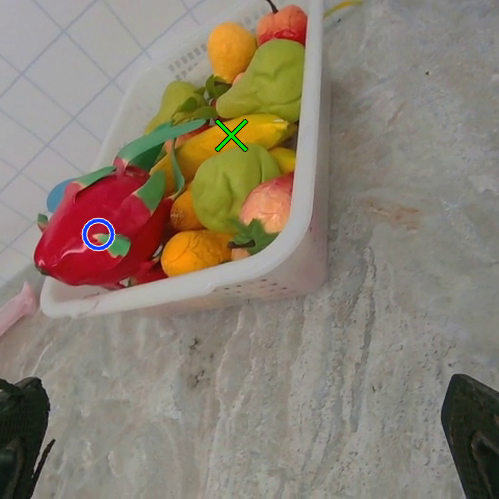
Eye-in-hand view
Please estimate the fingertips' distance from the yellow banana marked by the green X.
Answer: 11.5 inches.
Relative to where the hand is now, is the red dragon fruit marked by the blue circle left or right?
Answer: Left.
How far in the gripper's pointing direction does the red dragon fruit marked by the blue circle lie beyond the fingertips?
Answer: 8.2 inches.
